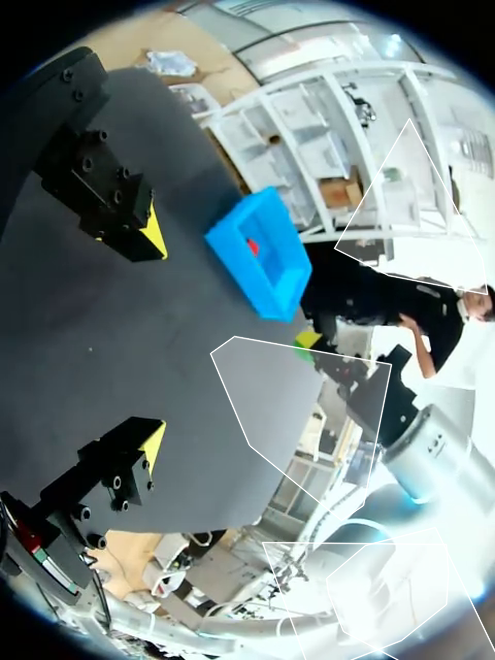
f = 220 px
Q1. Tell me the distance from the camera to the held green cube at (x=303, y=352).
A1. Roughly 286 mm.

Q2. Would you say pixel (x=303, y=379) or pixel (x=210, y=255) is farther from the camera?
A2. Pixel (x=303, y=379).

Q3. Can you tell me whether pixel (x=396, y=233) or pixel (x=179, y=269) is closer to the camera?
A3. Pixel (x=179, y=269).

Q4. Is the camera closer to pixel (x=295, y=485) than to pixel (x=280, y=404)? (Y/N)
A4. N.

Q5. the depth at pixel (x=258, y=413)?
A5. Roughly 512 mm.

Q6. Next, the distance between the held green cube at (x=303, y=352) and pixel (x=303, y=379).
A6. Roughly 449 mm.

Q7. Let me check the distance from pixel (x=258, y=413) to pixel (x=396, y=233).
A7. Roughly 1397 mm.

